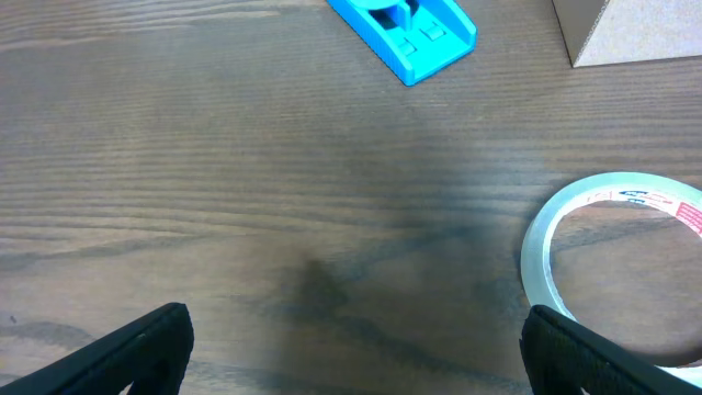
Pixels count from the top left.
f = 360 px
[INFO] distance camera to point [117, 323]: 7.4 inches
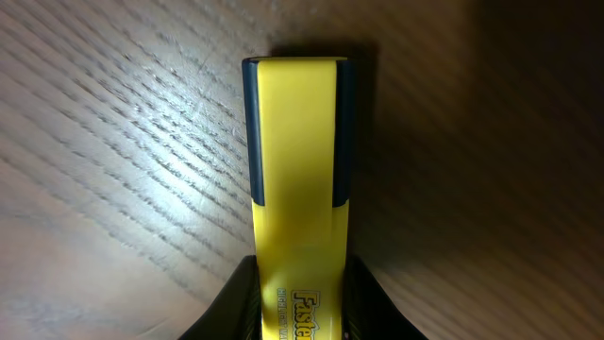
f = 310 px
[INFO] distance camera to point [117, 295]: 4.4 inches
